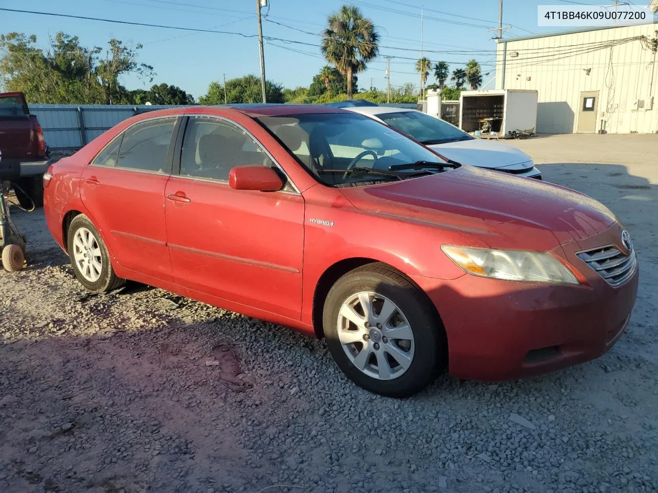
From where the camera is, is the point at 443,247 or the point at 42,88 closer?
the point at 443,247

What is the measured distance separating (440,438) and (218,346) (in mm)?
1741

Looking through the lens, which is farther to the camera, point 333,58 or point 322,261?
point 333,58

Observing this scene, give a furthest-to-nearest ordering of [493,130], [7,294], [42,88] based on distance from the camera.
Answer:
[42,88]
[493,130]
[7,294]

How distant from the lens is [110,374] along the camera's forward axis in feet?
10.9

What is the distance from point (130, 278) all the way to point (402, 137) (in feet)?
8.45

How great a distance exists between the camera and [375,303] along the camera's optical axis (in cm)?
293

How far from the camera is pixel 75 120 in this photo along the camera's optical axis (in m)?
21.7

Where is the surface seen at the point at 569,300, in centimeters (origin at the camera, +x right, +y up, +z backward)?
(119, -27, -258)

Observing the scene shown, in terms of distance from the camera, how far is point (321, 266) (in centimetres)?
306

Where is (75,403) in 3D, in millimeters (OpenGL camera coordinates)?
(-1459, -905, -2994)

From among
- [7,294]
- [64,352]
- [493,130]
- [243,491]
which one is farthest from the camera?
[493,130]

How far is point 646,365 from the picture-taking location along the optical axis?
3.22 m

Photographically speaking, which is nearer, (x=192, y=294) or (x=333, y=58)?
(x=192, y=294)

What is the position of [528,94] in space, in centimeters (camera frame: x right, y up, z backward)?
(1124, 858, -2925)

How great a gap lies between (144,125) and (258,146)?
4.54ft

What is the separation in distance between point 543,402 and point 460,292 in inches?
35.3

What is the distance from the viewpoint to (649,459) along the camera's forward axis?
240 centimetres

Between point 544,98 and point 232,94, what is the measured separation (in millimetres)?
52347

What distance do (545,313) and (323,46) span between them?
4473 centimetres

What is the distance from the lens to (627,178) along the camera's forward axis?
11016mm

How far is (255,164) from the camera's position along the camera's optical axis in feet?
11.4

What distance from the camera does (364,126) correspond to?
13.5 ft
